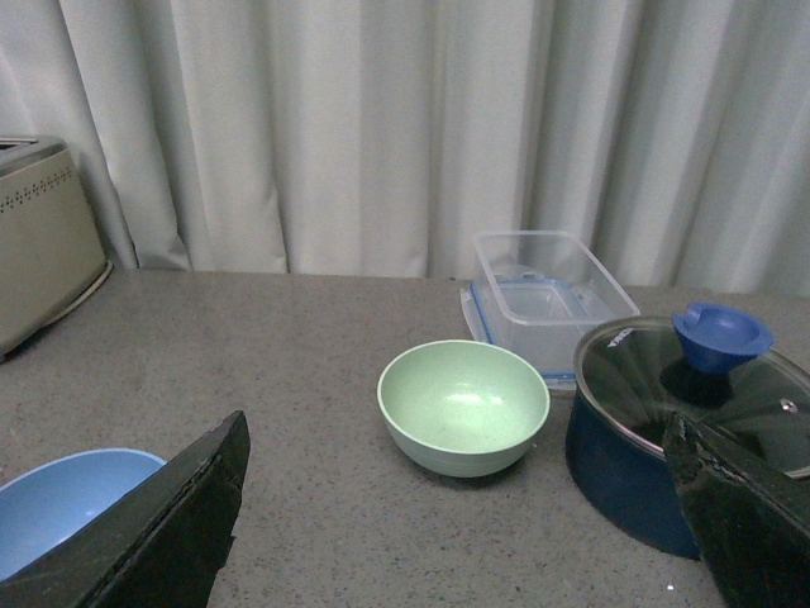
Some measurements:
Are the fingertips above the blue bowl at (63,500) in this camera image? yes
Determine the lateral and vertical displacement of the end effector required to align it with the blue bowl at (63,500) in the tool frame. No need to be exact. 24 cm left, then 21 cm down
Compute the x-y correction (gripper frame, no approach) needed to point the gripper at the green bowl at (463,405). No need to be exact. 4 cm right, then 23 cm down
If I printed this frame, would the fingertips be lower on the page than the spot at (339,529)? no
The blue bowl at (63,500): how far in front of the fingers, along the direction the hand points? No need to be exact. 15 cm
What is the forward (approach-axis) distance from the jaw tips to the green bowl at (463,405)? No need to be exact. 27 cm
